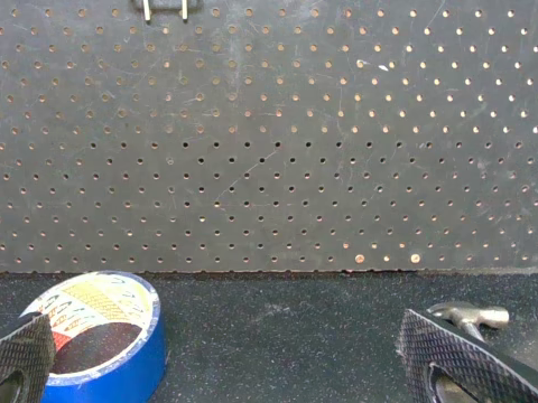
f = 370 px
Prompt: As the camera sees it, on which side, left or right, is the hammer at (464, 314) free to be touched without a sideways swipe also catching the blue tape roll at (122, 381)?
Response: Right

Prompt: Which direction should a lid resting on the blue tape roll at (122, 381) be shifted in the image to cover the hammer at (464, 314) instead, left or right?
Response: Right

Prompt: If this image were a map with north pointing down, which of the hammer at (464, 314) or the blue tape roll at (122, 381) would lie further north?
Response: The blue tape roll

